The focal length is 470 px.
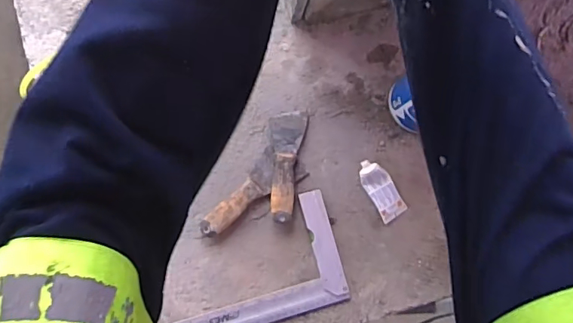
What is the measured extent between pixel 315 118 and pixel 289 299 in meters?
0.276

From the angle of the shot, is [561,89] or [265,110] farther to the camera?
[561,89]

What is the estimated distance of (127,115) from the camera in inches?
8.34

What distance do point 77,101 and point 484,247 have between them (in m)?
0.222

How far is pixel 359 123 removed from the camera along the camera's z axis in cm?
74.9

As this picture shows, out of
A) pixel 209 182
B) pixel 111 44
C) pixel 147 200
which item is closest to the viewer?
pixel 111 44

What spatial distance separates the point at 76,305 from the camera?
0.199 m

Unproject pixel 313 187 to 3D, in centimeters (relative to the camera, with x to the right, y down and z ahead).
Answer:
(4.1, 4.0, 72.5)

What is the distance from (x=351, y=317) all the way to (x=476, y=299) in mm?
465

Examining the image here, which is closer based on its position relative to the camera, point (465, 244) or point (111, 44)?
point (111, 44)

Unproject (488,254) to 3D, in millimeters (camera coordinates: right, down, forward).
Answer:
(112, 52, 263)

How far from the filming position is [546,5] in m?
0.810

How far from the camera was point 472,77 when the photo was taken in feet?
0.870

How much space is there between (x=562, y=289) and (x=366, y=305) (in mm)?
499

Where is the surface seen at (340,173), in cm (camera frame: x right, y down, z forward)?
(8.4, 1.9, 74.0)

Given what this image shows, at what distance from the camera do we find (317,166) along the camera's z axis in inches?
28.90

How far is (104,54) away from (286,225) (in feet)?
1.756

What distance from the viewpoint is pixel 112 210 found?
21.8 centimetres

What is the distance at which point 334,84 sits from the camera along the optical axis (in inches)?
29.44

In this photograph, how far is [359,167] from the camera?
0.742 metres

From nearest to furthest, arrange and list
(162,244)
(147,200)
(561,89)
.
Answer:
(147,200) < (162,244) < (561,89)

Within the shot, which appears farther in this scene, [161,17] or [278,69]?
[278,69]

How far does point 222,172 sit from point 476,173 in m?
0.491
